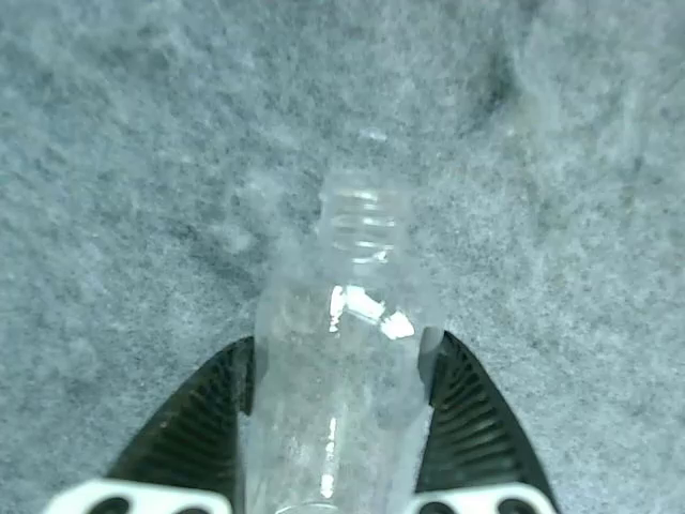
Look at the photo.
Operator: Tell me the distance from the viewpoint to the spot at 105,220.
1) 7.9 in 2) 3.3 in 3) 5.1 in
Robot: 3
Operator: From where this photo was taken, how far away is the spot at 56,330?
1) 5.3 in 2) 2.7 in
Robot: 1
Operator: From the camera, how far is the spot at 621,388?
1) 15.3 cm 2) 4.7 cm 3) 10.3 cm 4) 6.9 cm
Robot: 1
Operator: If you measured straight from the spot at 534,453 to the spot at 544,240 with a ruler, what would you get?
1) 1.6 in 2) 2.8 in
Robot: 2
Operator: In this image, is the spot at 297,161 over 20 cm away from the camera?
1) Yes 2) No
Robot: 2
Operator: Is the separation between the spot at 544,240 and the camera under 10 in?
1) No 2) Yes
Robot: 2
